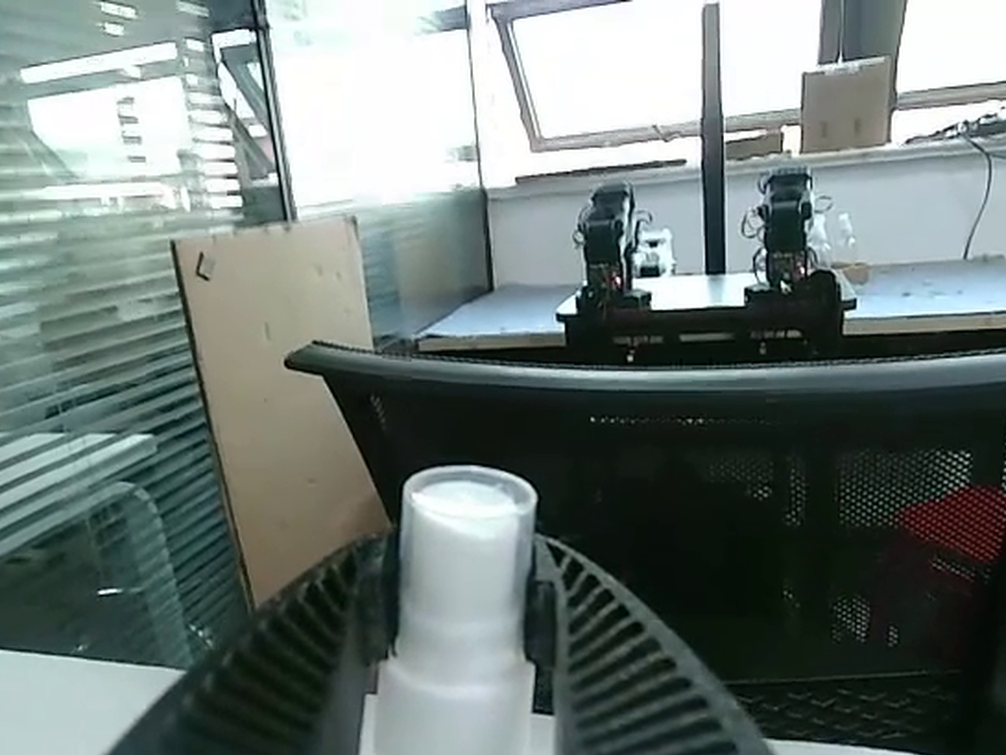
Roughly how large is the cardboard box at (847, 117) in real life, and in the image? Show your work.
True size ≈ 20.5 cm
Edges: (847, 63), (847, 148)
Apparent size = 148 − 63 = 85 px
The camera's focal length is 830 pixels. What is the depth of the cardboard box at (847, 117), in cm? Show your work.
Distance from the camera = focal length × true size ÷ apparent size = 830 × 20.5 ÷ 85 = 200.2 cm
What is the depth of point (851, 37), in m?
2.13
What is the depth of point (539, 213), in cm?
235.2
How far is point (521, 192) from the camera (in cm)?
235.6
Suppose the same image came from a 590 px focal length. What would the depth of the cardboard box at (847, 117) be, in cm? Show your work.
Distance from the camera = focal length × true size ÷ apparent size = 590 × 20.5 ÷ 85 = 142.3 cm
